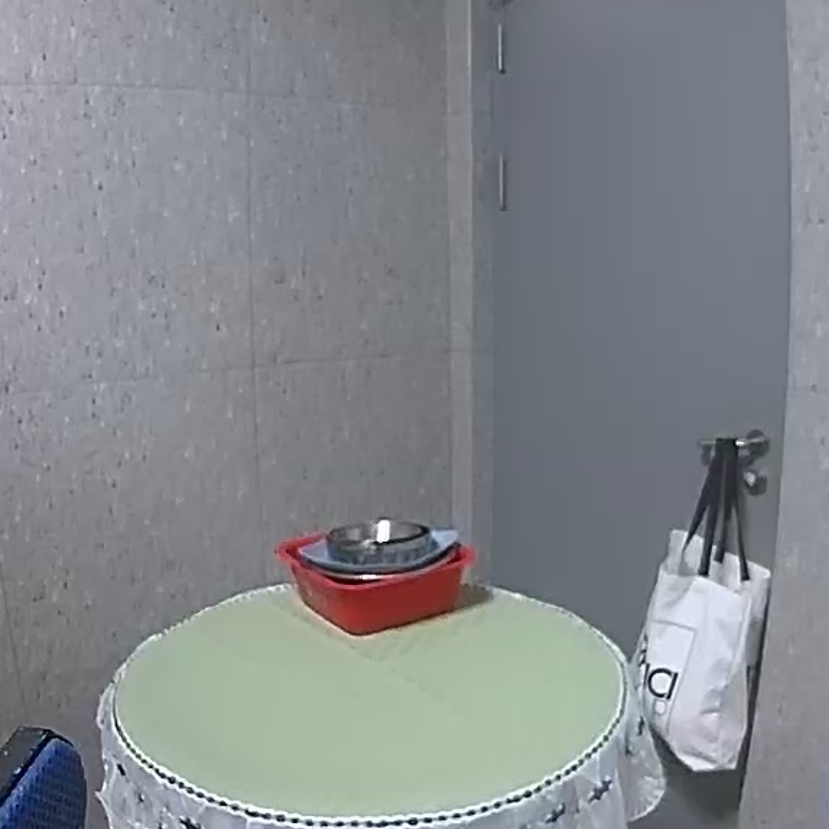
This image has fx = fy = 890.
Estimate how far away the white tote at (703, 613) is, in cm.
174.5
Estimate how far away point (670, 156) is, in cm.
171.1
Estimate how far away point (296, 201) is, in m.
1.875
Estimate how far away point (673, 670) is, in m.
1.642
